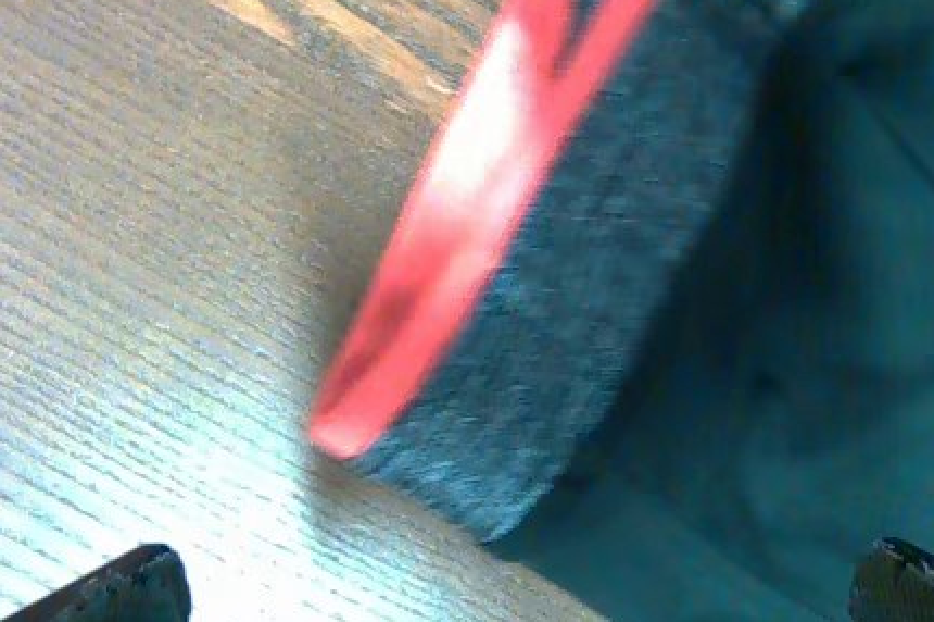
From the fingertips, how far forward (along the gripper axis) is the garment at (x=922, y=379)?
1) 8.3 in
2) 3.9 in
2)
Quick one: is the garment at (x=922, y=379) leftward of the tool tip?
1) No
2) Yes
1)
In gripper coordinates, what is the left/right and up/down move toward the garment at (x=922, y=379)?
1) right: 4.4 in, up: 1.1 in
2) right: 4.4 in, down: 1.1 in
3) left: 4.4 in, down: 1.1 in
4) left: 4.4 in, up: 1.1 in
2)
